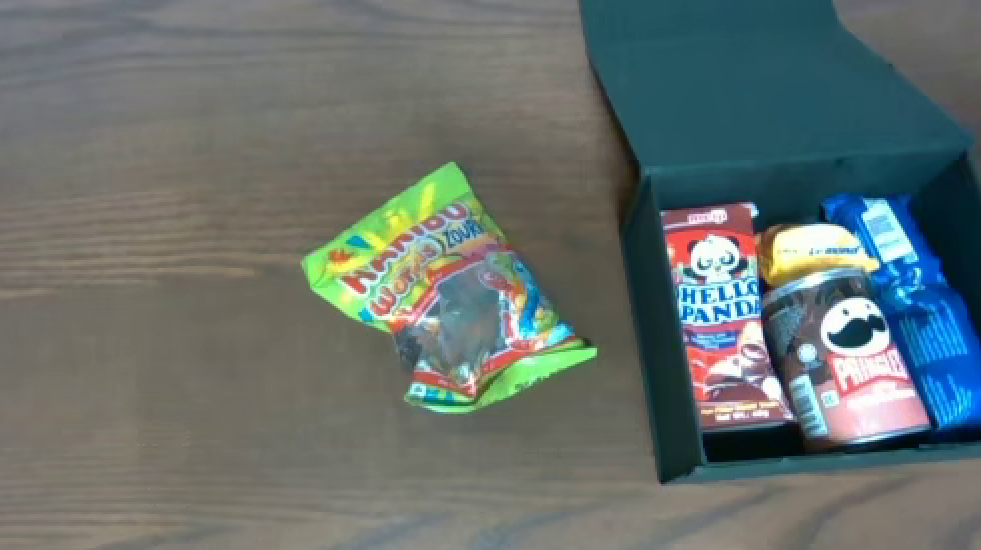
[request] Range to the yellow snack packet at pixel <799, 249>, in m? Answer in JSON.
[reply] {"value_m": 0.398}
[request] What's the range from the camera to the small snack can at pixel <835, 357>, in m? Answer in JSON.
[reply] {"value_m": 0.368}
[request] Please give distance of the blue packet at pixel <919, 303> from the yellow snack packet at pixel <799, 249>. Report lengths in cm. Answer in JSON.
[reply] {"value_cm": 7.8}
